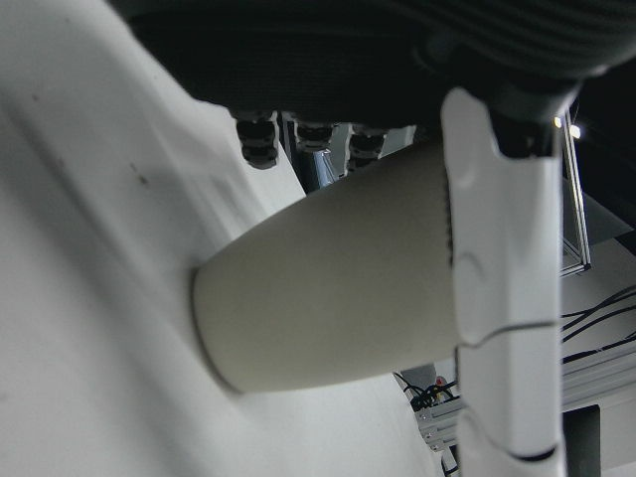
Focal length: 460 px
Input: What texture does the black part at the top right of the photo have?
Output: It has a ridged texture made of fine parallel lines.
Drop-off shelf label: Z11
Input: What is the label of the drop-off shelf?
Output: Z11
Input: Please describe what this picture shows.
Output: A black and white robotic hand is around a plain beige cup on a pale surface, with cables and metal framing in the background.
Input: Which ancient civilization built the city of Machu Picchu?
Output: The Inca built Machu Picchu in the 15th century.
Input: Which has more distance from the camera: the cup at pixel (328,289) or the spot at (275,382)? Tell me briefly.
Output: The spot at (275,382), I'd say.
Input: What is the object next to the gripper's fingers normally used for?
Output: Holding drinks
